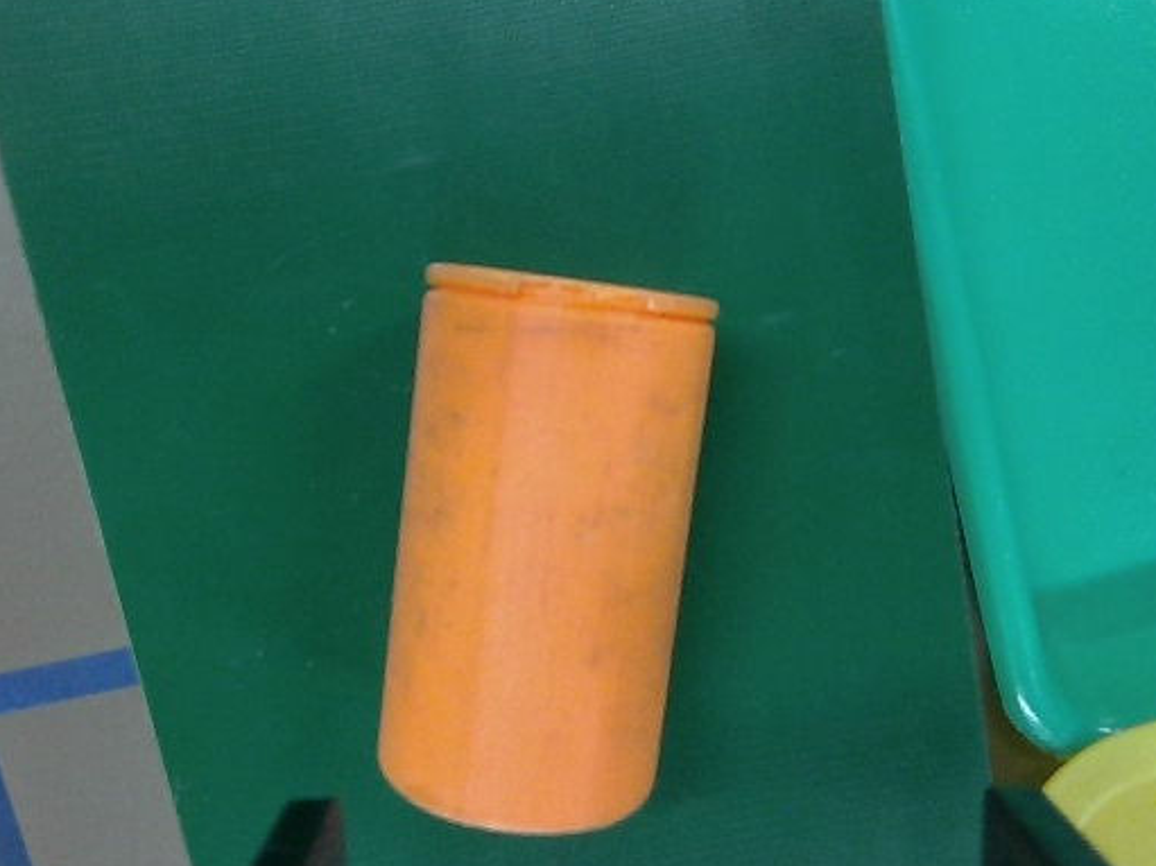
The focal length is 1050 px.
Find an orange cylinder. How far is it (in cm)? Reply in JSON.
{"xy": [562, 387], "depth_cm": 14.6}
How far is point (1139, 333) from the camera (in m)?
0.258
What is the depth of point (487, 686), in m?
0.152
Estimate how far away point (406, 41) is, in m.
0.171
